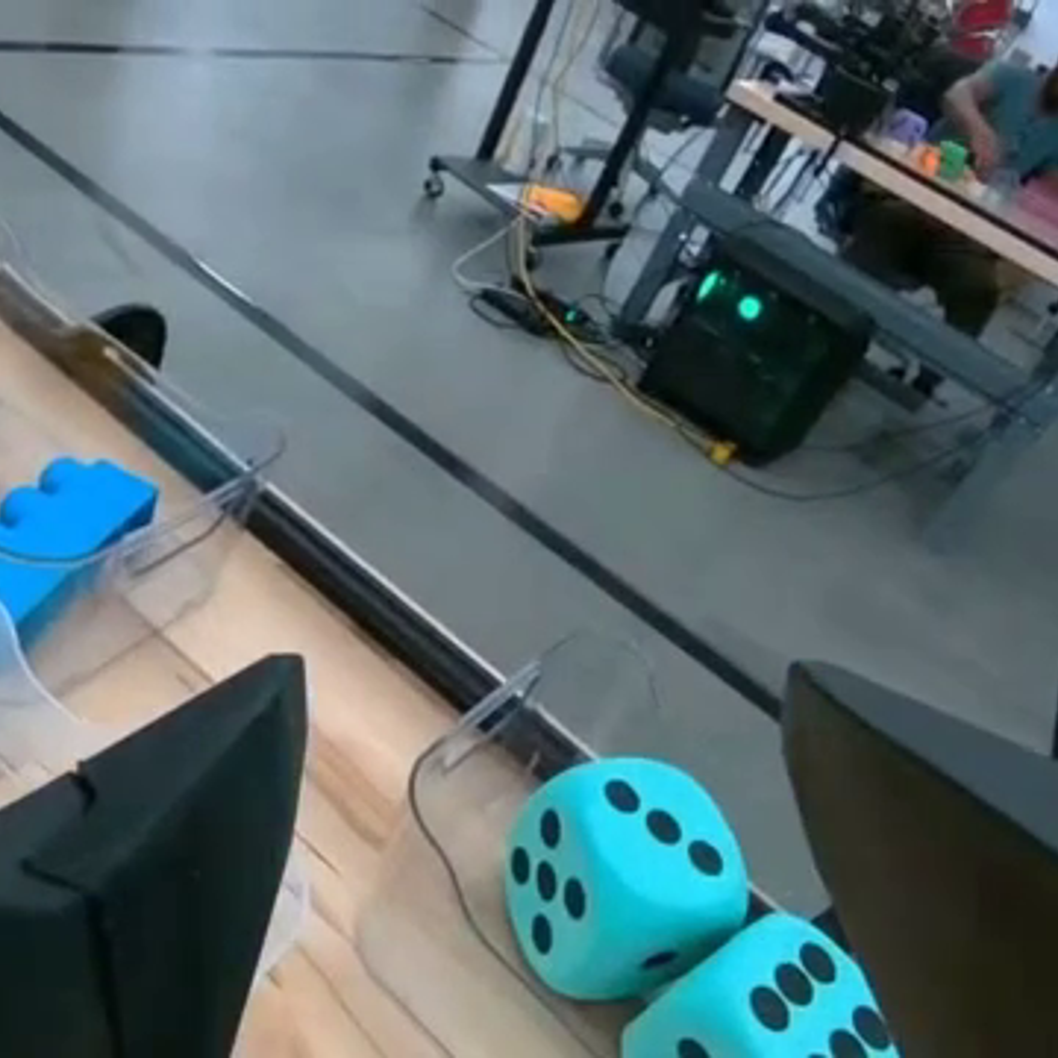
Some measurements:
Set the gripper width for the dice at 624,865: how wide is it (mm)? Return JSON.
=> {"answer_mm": 106}
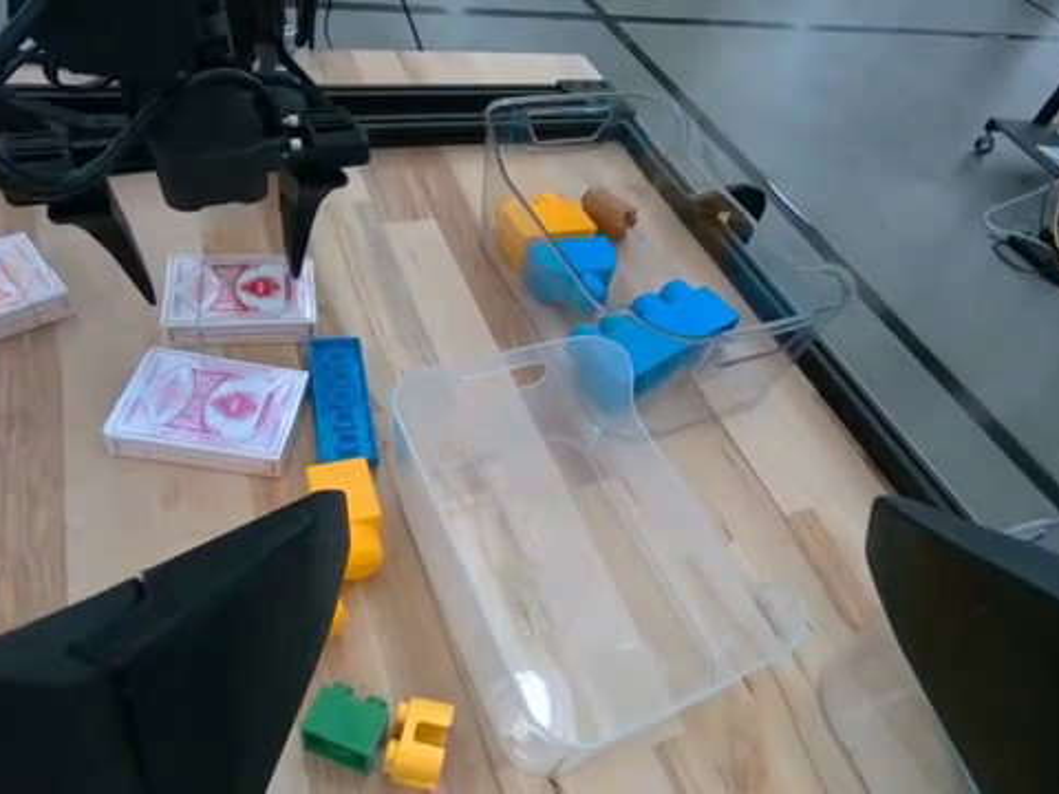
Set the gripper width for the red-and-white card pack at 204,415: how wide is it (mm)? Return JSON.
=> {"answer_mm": 95}
